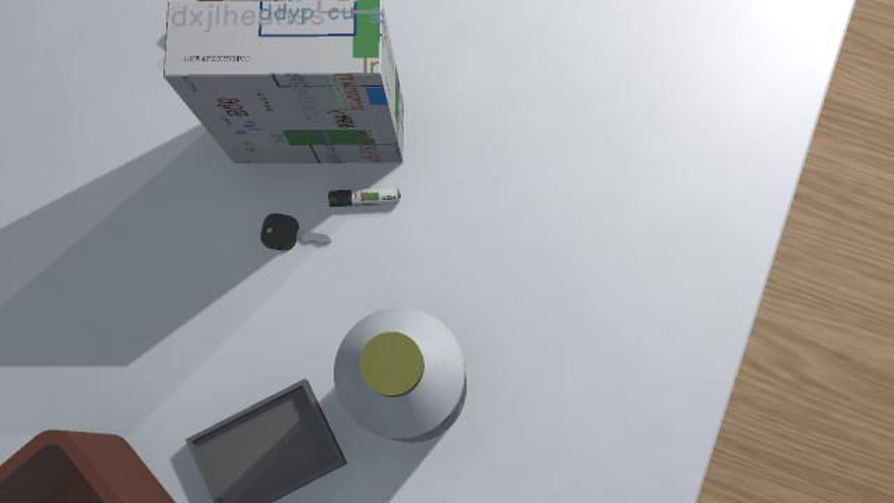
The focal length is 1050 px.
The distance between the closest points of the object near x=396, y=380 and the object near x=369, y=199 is 82 millimetres.
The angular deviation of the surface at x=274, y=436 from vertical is 90°.
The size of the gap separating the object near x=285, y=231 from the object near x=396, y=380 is 71 millimetres.
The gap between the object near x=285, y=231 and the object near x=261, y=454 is 83 millimetres.
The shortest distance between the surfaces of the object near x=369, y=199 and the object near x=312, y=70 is 18 millimetres.
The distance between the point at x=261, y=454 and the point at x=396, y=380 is 183 millimetres.
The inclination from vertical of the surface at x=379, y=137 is 0°.
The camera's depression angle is 78°.
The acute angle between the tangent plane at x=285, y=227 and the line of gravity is 90°.
